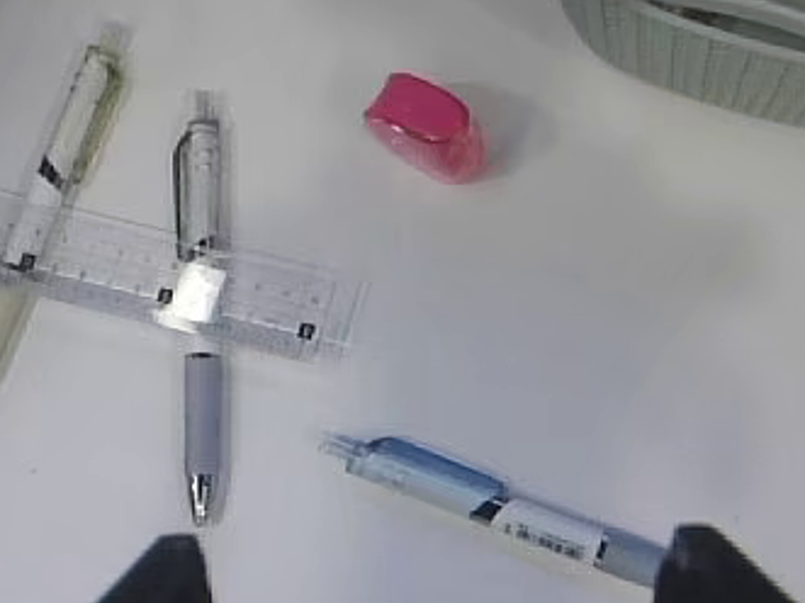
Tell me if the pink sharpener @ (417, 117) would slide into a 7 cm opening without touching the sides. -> Yes.
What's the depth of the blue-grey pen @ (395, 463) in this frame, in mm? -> 378 mm.
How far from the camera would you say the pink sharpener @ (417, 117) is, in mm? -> 377 mm.
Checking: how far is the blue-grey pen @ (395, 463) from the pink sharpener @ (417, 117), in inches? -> 4.3 in.
